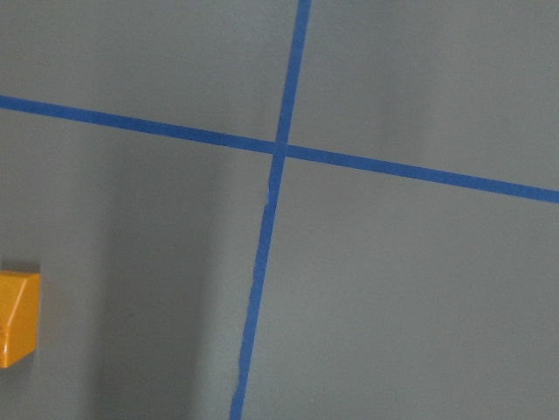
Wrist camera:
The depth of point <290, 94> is 32.5 cm.
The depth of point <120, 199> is 32.6 cm.
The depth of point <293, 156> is 32.8 cm.
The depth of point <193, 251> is 32.9 cm.
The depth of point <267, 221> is 33.0 cm.
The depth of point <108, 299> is 32.9 cm.
